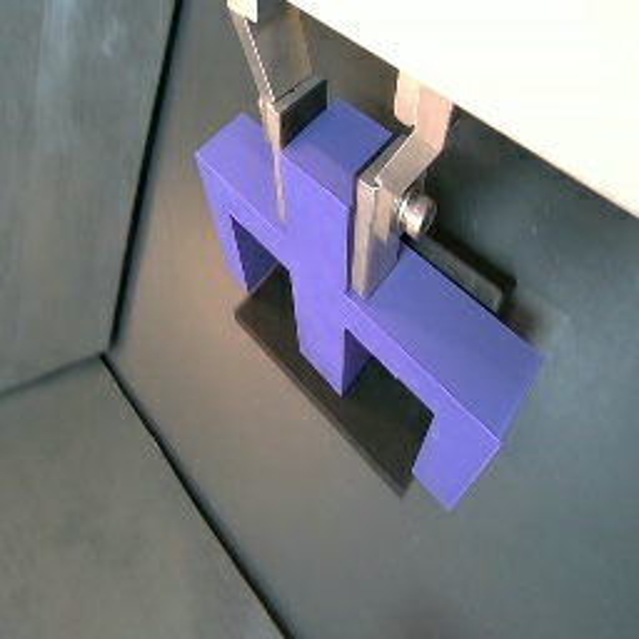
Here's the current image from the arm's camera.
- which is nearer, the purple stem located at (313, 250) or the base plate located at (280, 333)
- That would be the purple stem.
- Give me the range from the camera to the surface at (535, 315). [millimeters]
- Roughly 176 mm.
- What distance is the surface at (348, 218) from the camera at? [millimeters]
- I'd estimate 121 mm.
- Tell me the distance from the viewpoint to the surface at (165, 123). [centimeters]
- Around 30.1 cm.
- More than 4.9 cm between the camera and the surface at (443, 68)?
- yes
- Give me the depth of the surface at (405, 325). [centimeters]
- Roughly 13.8 cm from the viewpoint.
